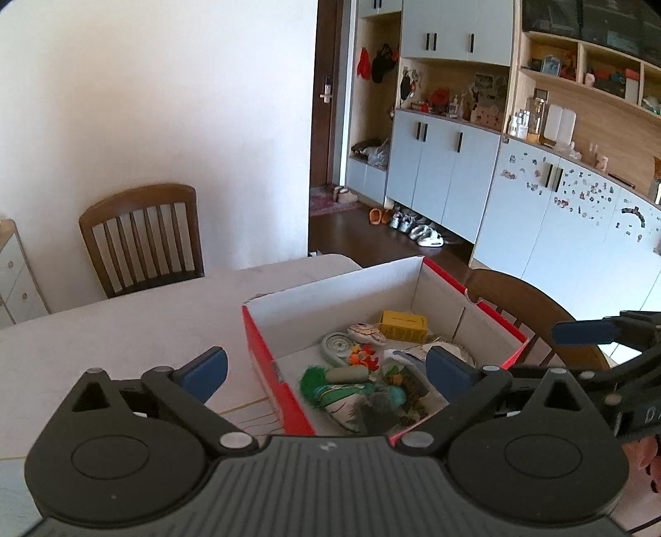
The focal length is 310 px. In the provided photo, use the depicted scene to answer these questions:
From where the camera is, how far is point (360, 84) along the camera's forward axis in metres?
2.556

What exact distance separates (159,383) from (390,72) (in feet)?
10.341

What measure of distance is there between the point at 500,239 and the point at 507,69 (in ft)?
3.743

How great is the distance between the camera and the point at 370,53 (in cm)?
239.6

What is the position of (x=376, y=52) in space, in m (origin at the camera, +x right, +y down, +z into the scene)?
(0.478, -2.170, 2.410)

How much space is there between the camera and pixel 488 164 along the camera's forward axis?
5.529 ft

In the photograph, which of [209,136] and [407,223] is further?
[407,223]

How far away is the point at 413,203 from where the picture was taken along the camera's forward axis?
2.389m

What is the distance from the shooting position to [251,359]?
1.265ft

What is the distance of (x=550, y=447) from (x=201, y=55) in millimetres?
1213

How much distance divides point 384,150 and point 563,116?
1.580 m

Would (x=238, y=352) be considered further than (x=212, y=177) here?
No

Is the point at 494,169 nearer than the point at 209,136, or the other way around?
the point at 209,136

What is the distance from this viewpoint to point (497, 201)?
1706 mm

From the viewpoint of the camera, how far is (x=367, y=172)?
276.6cm

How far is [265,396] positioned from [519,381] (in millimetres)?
334

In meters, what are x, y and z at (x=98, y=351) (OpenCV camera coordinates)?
(-0.358, 0.119, 0.377)

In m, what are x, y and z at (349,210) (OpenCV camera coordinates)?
(0.207, -0.605, 2.820)

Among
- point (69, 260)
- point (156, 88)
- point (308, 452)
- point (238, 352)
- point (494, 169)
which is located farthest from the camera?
point (494, 169)

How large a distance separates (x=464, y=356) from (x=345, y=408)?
0.169 m

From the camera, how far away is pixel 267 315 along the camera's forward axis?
0.365 metres

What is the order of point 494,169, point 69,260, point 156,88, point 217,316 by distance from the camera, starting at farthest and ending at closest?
point 494,169, point 69,260, point 156,88, point 217,316

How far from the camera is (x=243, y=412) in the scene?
0.339 meters
